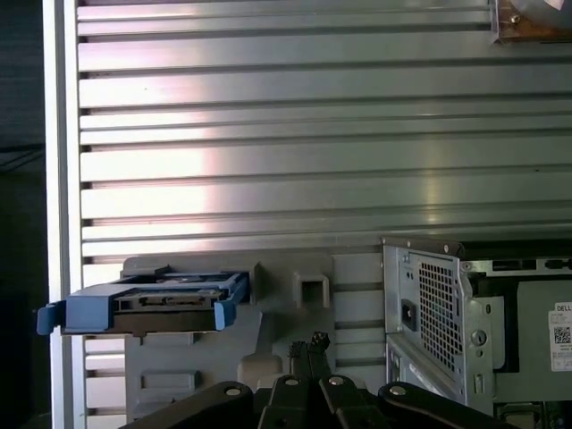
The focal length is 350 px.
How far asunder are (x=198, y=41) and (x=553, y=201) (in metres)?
0.423

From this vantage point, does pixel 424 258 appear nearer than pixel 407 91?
Yes

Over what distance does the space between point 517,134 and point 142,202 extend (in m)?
0.412

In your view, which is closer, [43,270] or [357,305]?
[357,305]

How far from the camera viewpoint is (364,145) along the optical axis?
379 mm

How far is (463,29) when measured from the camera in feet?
1.257

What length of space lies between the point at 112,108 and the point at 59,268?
179 millimetres

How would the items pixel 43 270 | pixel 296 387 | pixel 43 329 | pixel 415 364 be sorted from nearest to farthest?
pixel 296 387 < pixel 43 329 < pixel 415 364 < pixel 43 270

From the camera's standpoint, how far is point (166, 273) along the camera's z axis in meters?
0.359

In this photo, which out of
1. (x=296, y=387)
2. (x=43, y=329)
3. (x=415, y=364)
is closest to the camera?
(x=296, y=387)

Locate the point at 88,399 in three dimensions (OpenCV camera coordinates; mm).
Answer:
(-208, 190, 367)

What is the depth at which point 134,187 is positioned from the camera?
0.376 metres

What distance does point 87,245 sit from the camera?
37.4cm

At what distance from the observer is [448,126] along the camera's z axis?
0.381m

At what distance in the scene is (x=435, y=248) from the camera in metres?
0.239

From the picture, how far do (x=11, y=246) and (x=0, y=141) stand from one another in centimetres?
36.8

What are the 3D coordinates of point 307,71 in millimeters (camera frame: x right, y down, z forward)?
(22, -159, 380)

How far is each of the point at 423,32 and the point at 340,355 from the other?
0.360 metres

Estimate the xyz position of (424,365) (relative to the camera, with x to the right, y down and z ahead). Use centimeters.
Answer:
(11.0, 11.7, 27.8)

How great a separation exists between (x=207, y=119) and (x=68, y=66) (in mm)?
162

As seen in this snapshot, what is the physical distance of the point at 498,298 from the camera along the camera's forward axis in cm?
20.6

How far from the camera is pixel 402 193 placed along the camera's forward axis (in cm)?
37.9

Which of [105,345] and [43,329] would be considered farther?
[105,345]
